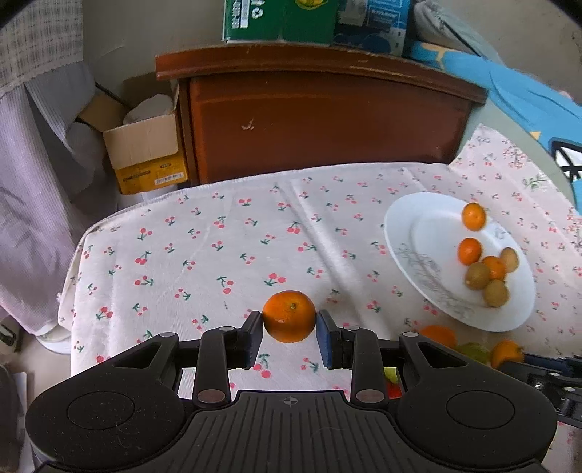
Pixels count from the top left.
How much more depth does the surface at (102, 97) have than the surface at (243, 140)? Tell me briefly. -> Roughly 112 mm.
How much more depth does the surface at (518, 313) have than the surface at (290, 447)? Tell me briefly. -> Roughly 155 mm.
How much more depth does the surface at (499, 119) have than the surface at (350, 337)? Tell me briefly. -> Roughly 215 mm.
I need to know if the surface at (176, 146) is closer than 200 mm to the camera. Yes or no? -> No.
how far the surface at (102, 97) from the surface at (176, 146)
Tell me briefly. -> approx 277 mm
